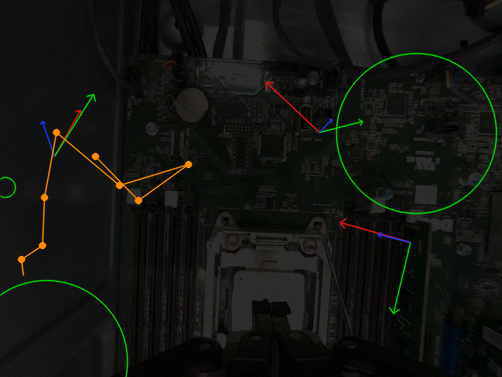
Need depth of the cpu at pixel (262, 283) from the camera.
18.2cm
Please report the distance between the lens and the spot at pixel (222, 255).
18.1cm
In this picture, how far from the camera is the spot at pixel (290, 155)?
18.7cm
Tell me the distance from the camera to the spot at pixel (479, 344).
16.7cm
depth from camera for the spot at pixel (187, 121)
17.9cm
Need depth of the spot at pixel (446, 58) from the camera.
17.5cm
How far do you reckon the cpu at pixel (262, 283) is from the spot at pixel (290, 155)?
7.8cm
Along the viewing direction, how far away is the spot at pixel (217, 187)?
18.7cm
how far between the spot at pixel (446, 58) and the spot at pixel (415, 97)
2.5cm
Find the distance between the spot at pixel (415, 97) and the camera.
18.8cm
